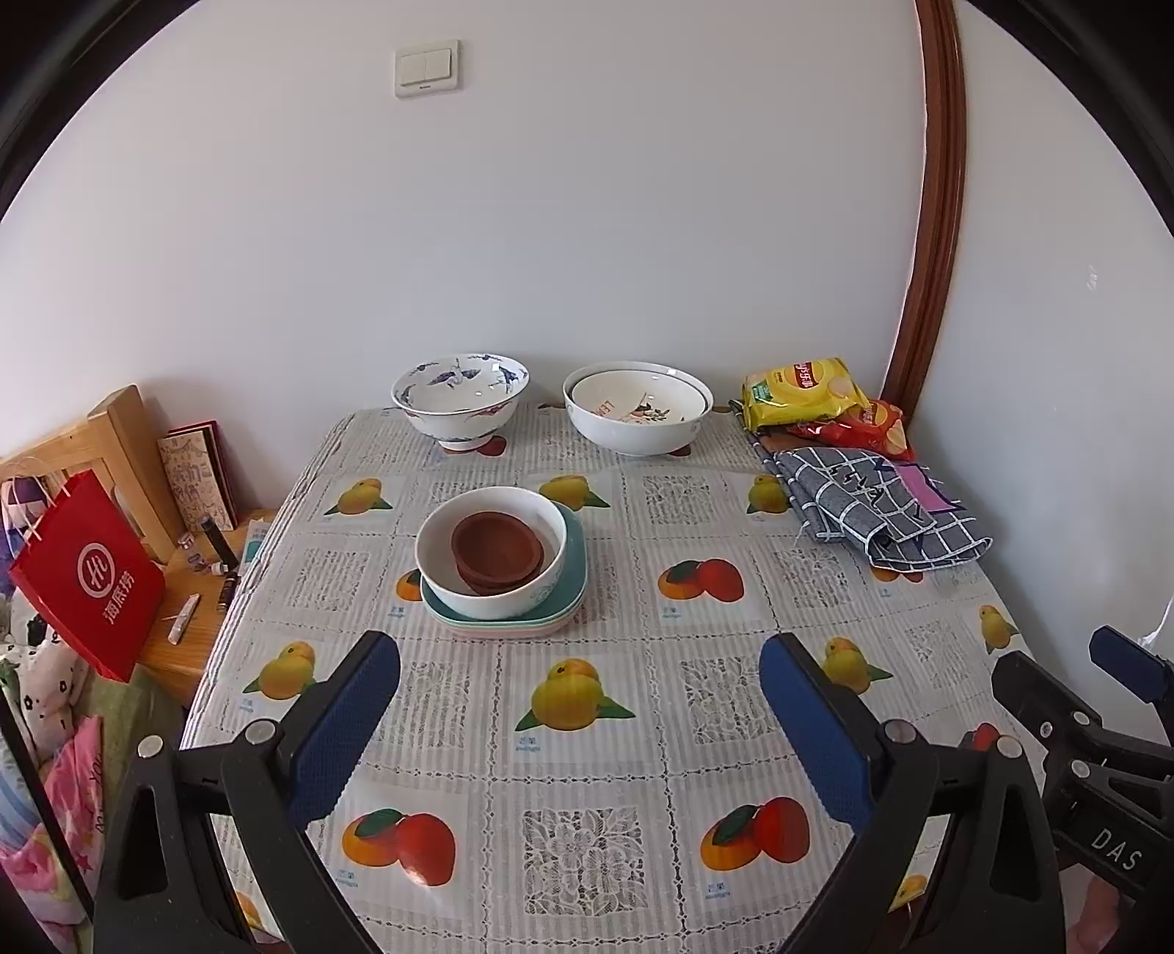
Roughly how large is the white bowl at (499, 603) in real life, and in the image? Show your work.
Actual span ≈ 12.3 cm
Opposite edges: (414, 553), (565, 553)
Apparent span = 565 − 414 = 151 px
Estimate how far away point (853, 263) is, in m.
0.56
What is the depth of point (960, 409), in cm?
55.0
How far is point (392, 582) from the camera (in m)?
0.41
